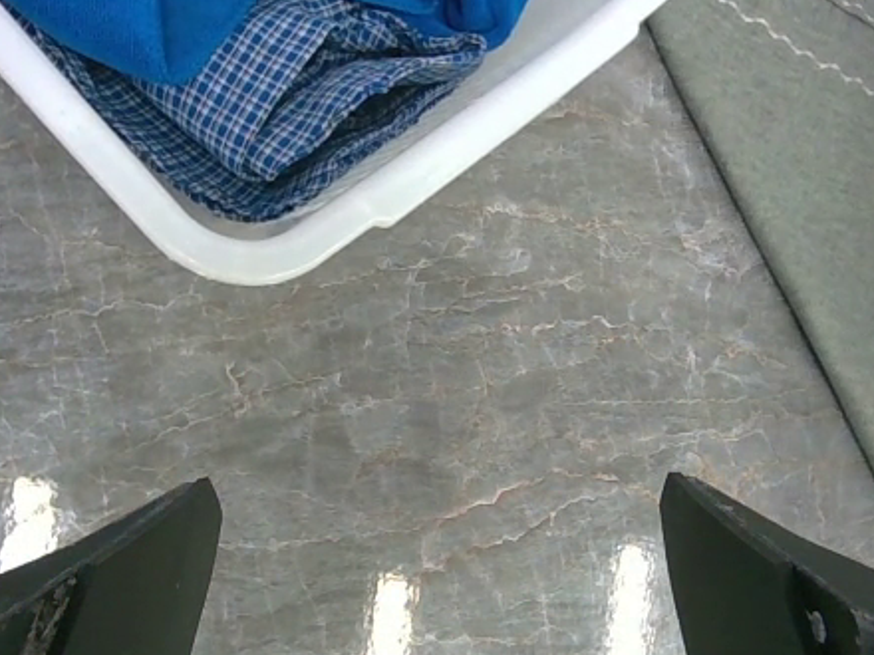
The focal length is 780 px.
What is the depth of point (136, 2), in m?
0.250
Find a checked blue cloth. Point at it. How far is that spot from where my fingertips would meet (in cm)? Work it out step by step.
Where the fingertips would meet: pixel (437, 495), depth ≈ 14.9 cm
Checked blue cloth: pixel (322, 78), depth ≈ 29.1 cm
Ahead = object depth − fingertip depth = 29.1 − 14.9 = 14.2 cm
Right of the fingertips ≈ -4.5 cm
Down from the fingertips ≈ -13.8 cm
Total distance = √(ahead² + right² + down²) = √(14.2² + (-4.5)² + (-13.8)²) = 20.3 cm
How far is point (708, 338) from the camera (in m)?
0.441
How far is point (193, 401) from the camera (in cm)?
33.2
